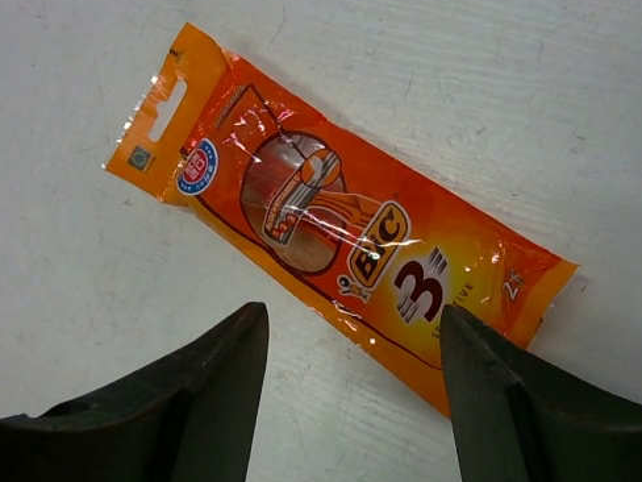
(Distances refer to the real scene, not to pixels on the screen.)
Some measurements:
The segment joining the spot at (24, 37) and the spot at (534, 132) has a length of 10.6 in.
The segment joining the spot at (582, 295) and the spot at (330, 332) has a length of 3.9 in.
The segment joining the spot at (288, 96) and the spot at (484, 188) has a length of 3.5 in.
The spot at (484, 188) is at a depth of 7.9 in.
